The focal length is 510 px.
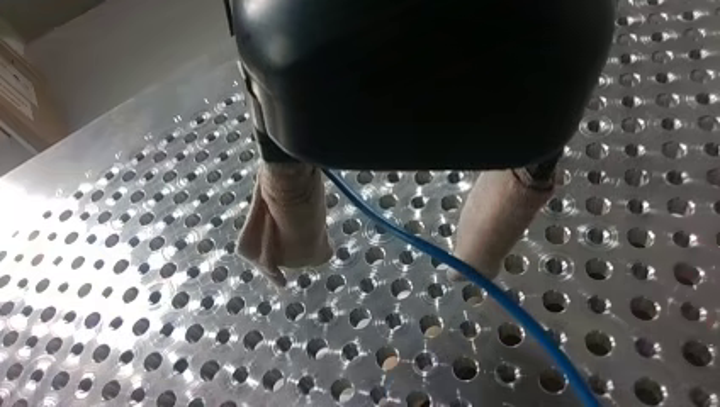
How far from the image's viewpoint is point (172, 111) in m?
0.316

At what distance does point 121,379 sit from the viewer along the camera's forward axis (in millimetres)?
214

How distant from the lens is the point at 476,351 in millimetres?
180

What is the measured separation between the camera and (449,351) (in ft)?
0.600

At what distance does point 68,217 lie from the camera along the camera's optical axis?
28.4cm

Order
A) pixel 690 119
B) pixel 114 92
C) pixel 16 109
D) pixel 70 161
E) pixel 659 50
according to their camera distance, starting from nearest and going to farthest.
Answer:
pixel 690 119 → pixel 659 50 → pixel 70 161 → pixel 16 109 → pixel 114 92

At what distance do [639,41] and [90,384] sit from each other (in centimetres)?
28.9

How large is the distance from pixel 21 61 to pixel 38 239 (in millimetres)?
1746

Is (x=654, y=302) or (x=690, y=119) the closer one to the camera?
(x=654, y=302)

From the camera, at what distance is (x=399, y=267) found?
8.20 inches

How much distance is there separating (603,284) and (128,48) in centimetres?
197.7

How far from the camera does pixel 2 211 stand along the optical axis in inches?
11.99

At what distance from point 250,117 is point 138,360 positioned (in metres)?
0.141

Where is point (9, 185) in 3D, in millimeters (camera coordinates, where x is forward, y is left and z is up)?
(318, 220, 21)

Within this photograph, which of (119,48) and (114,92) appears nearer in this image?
(114,92)

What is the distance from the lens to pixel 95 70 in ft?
5.862

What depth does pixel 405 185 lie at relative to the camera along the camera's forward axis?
23.2cm

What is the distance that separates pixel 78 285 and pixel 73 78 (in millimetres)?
1840

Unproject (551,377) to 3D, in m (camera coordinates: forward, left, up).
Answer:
(0.169, -0.060, -0.052)

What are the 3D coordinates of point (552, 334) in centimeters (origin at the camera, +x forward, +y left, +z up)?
(17.6, -6.4, -3.9)

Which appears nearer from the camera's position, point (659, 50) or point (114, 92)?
point (659, 50)

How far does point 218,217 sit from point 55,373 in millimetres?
97

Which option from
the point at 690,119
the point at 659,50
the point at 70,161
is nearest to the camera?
the point at 690,119
